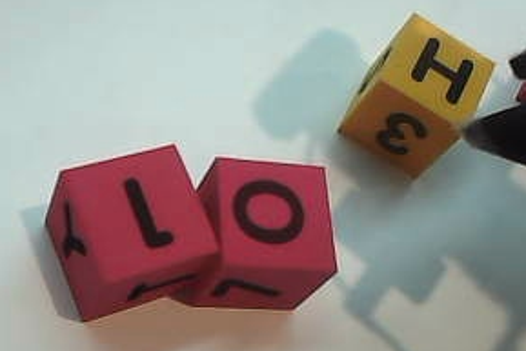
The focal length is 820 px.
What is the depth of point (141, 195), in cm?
32.7
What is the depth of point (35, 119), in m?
0.38
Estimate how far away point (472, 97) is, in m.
0.41
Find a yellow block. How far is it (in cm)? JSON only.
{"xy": [415, 91], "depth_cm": 39.6}
